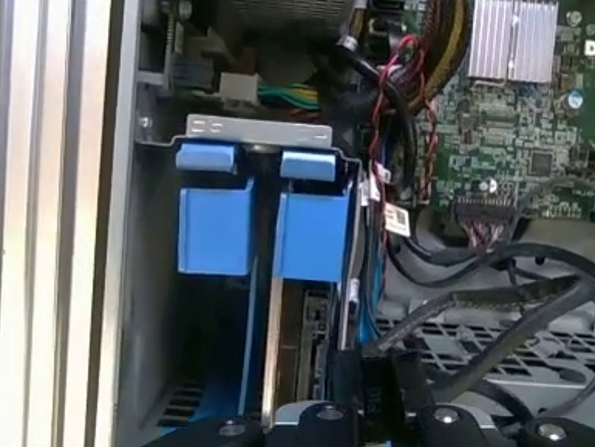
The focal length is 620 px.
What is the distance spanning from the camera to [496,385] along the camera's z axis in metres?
0.24

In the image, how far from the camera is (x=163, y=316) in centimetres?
25.0

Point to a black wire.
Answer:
(510, 342)

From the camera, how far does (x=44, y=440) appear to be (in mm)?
357

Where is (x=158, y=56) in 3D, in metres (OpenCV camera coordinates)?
(-0.046, -0.055, 0.200)

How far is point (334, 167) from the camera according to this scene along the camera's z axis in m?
0.18

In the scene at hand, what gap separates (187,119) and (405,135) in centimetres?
9.8

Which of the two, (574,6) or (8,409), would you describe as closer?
(574,6)

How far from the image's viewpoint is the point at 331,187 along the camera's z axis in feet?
0.63

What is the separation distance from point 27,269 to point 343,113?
0.669 feet

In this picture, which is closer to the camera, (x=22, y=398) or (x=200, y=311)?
(x=200, y=311)

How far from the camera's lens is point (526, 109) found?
31.6 centimetres

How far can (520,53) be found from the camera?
0.31 metres

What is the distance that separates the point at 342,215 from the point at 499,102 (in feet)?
0.56

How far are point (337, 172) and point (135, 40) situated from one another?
0.07 metres

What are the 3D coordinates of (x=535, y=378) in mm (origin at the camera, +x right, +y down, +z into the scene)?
(101, 65, 259)

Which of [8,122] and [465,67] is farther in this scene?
[8,122]

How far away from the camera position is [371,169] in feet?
0.87

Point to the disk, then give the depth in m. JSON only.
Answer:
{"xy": [289, 336], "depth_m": 0.199}
